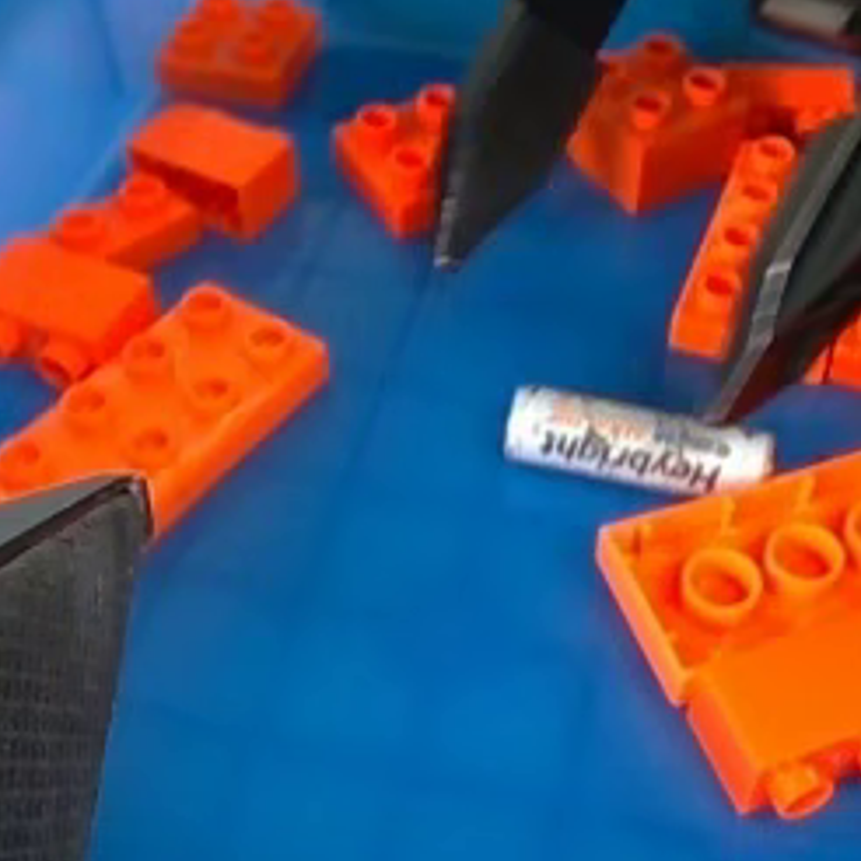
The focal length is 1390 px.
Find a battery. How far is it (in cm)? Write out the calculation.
Location: (561, 432)
Endpoints: (508, 419), (768, 473)
Apparent span = √((768 - 508)² + (473 - 419)²) = 266 px
Physical span ≈ 4.4 cm
Distance from the camera = focal length · physical span / apparent span = 1390 · 4.4 / 266 = 23.0 cm
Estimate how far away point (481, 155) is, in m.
0.252
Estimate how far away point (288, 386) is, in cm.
24.1
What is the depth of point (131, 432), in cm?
23.0
